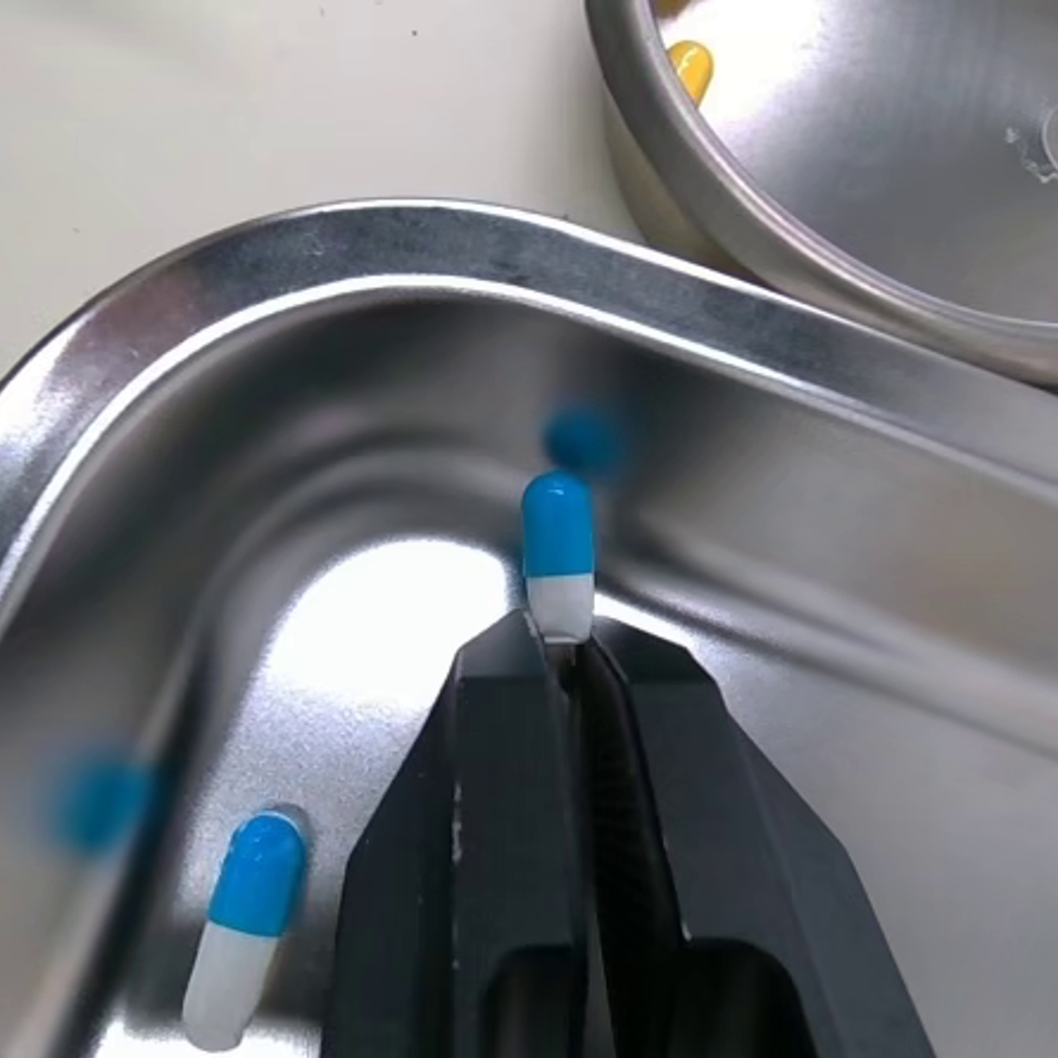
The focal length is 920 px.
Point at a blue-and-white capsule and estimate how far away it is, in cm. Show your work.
Location: (257, 892)
Opposite edges: (205, 1049), (282, 817)
Size in the image = sqrt((282 - 205)^2 + (1049 - 817)^2) = 244 px
Physical size: about 2.4 cm
Distance from the camera = focal length * physical size / size in the image = 920 * 2.4 / 244 = 9.0 cm
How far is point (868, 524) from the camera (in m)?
0.097
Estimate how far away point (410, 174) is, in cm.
12.7
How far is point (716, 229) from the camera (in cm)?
9.7
